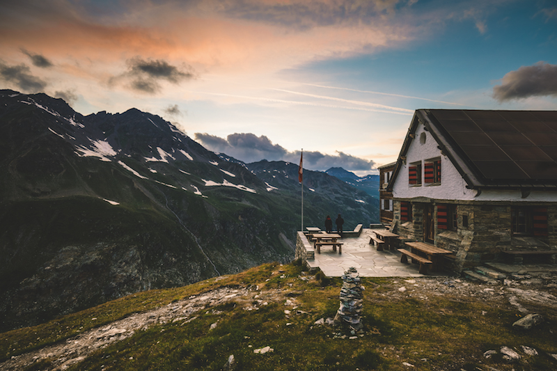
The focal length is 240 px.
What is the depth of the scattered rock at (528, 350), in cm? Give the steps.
Opposite edges: (520, 347), (537, 352)
Physical size ≈ 42.3 cm
Apparent size = √((537 - 520)² + (352 - 347)²) = 18 px
Distance from the camera = focal length · physical size / apparent size = 240 · 42.3 / 18 = 564.0 cm
